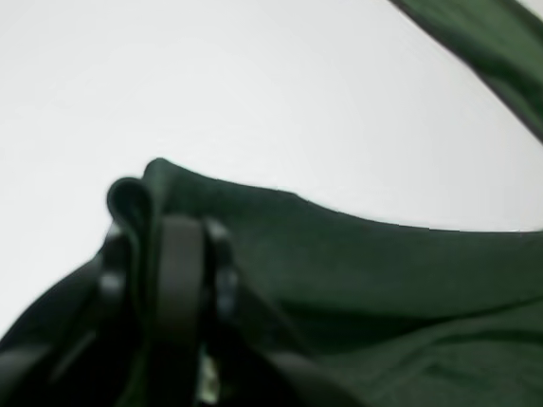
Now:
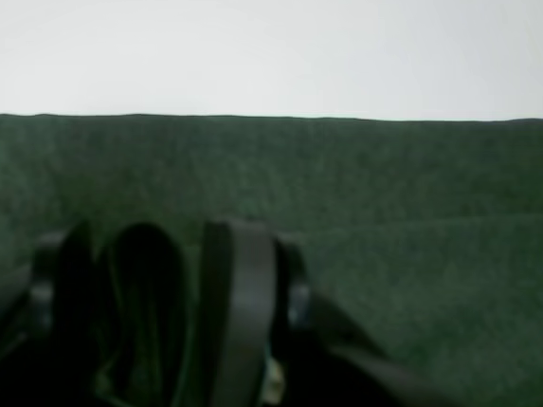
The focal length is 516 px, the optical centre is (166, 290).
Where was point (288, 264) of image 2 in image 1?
on the gripper
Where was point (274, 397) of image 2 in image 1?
on the gripper
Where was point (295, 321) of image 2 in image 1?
on the gripper
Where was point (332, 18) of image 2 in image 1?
hidden
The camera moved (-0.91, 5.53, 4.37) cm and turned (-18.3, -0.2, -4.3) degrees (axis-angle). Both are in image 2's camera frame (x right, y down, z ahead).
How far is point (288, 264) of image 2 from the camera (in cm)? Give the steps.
Same point in image 1: it moves with the camera, so can't triangulate
Estimated depth ≈ 9.2 cm
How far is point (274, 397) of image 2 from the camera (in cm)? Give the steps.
Same point in image 1: it moves with the camera, so can't triangulate
Estimated depth ≈ 9.2 cm
